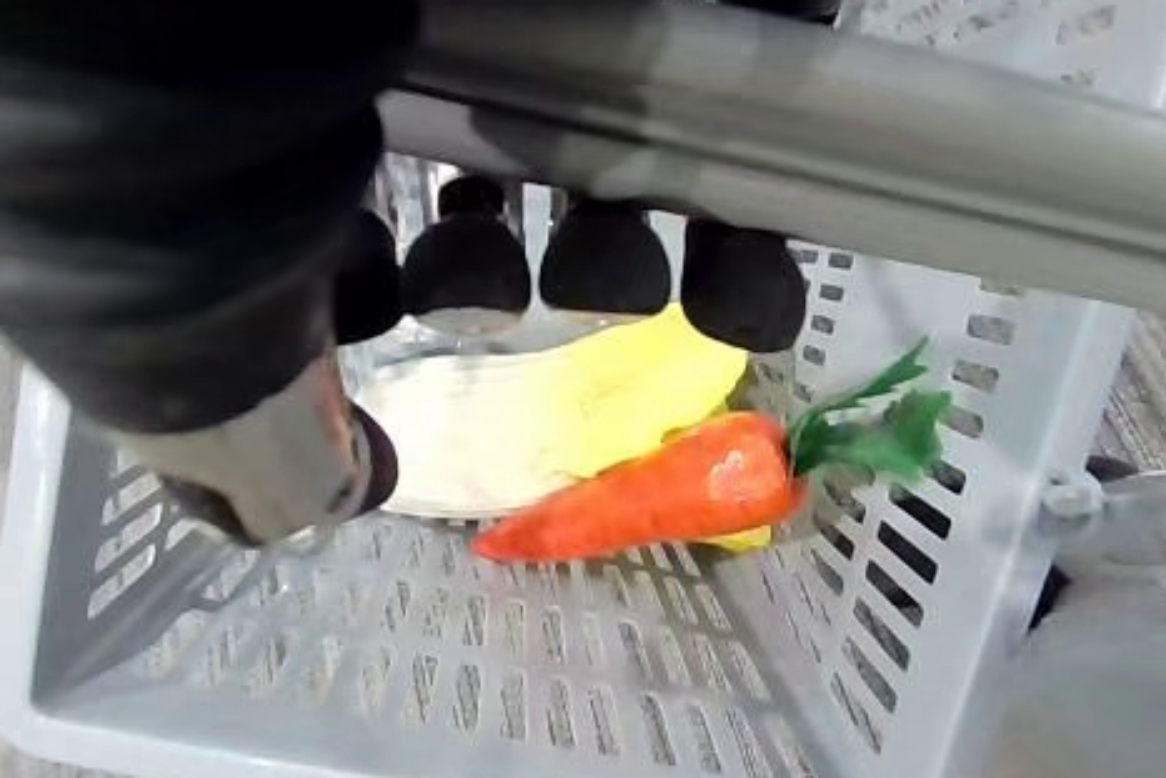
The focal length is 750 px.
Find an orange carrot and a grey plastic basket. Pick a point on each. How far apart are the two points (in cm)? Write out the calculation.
Orange carrot: pixel (719, 479), depth ≈ 30.0 cm
Grey plastic basket: pixel (781, 711), depth ≈ 27.9 cm
Difference across the image ≈ 8.3 cm
Depth difference = 30.0 - 27.9 = 2.1 cm
Straight-line distance = sqrt(difference across the image^2 + depth difference^2) = sqrt(8.3^2 + 2.1^2) = 8.6 cm
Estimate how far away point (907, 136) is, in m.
0.07
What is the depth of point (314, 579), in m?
0.32
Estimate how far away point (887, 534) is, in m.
0.26
